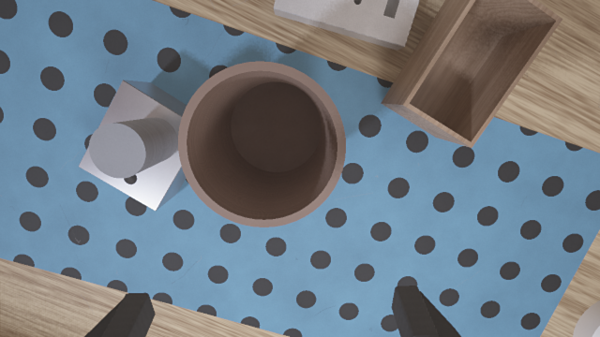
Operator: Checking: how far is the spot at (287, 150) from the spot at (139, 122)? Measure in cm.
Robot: 12.1 cm.
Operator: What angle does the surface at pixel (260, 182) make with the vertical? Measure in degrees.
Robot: 0 deg.
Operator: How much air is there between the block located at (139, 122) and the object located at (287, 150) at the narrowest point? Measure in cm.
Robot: 0.8 cm.
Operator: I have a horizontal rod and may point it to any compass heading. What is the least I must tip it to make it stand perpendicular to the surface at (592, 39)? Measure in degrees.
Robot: 90 deg.
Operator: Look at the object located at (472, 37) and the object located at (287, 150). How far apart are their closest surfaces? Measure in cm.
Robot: 4.9 cm.
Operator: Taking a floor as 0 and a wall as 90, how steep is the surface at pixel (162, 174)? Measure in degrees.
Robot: 0 deg.
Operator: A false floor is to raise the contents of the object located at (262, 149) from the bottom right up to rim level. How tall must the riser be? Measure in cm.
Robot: 11.3 cm.
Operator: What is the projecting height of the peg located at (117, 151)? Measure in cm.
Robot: 5.2 cm.
